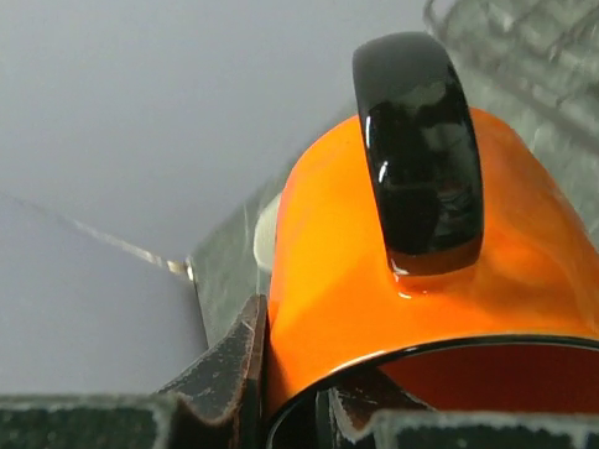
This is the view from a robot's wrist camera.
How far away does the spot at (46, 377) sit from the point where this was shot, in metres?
0.449 m.
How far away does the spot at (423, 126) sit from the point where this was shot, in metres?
0.075 m.
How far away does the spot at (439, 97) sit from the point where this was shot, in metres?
0.077 m.
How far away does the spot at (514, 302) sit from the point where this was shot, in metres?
0.083 m.
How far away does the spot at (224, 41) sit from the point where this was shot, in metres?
0.540 m.
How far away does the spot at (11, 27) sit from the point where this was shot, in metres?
0.466 m.
